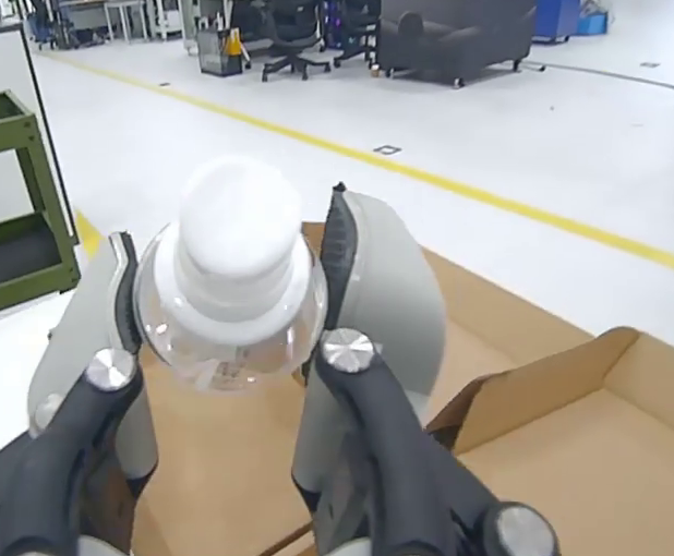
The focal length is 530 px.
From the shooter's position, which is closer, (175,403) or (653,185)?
(175,403)

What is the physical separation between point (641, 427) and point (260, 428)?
1.041ft

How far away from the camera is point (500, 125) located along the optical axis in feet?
9.34

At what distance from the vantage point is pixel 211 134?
292.9cm

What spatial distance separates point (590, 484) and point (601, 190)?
2.05m

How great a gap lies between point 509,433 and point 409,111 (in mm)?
2939

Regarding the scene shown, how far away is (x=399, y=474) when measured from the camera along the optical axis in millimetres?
76

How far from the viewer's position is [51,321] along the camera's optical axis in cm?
62.5

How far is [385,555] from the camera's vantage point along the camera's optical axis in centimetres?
6.6

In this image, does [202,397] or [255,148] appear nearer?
[202,397]

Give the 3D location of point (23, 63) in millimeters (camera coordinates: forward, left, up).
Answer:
(1498, 1018, 697)

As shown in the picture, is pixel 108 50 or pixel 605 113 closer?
pixel 605 113

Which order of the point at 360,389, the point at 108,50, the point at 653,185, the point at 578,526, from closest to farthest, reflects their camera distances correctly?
the point at 360,389, the point at 578,526, the point at 653,185, the point at 108,50

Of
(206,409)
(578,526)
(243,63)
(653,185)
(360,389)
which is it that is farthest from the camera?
(243,63)

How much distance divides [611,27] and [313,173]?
3.85m

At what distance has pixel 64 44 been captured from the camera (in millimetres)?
5281

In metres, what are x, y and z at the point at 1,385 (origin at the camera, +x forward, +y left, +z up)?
(0.537, 0.374, -0.123)

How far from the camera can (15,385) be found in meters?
0.54

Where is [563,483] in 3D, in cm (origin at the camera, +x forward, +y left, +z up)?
(38.4, -15.1, -13.9)

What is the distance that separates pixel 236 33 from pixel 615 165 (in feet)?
9.71

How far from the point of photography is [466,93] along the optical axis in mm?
3400

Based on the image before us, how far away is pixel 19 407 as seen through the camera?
1.680 feet
